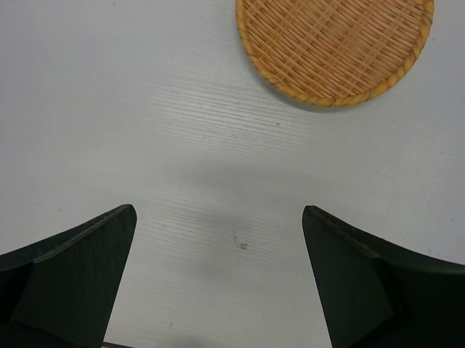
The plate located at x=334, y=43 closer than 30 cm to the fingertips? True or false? True.
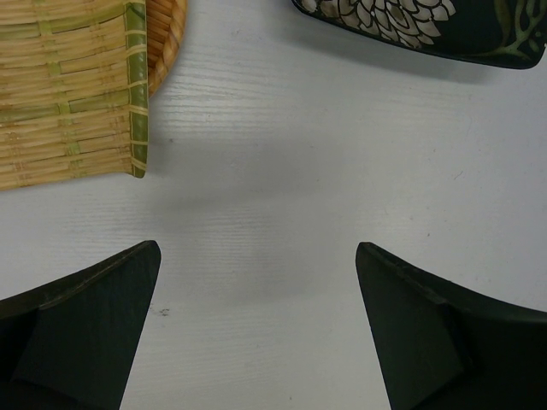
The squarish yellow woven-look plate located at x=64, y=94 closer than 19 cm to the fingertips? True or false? True.
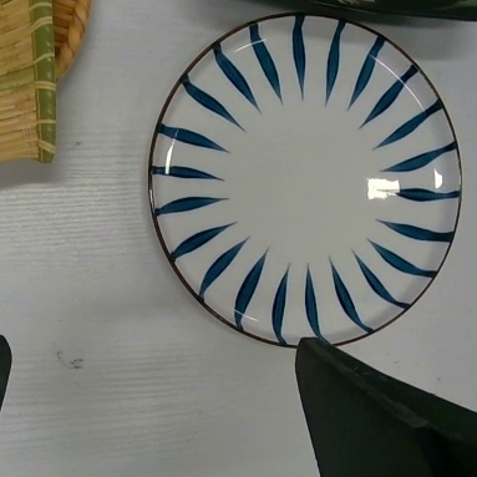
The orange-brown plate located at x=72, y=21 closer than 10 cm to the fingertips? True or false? False.
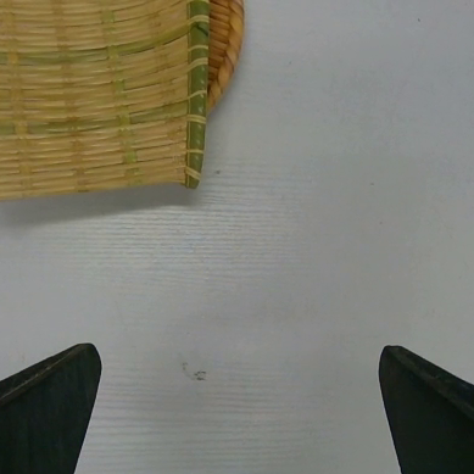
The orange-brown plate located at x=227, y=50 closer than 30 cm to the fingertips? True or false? True.
